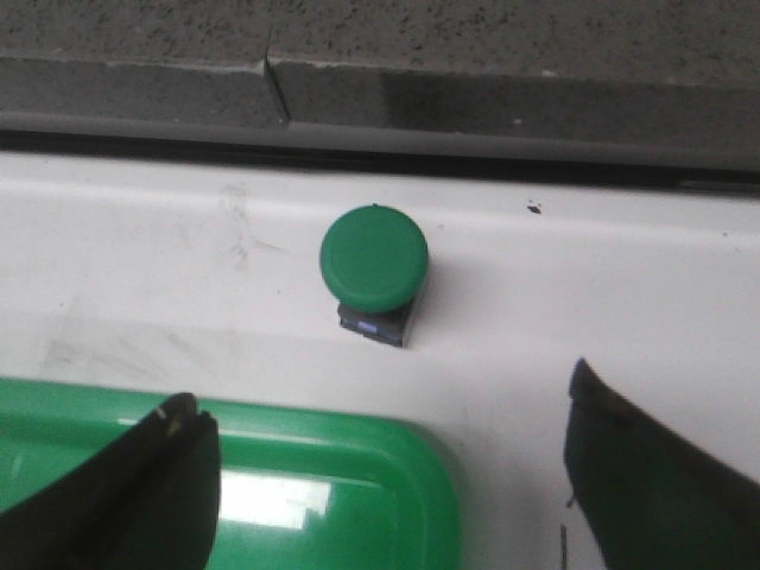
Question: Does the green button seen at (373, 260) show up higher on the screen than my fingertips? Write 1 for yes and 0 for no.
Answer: 1

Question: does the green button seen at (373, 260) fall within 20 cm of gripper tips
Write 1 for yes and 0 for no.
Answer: 1

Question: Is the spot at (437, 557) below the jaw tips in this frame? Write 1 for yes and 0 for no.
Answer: 1

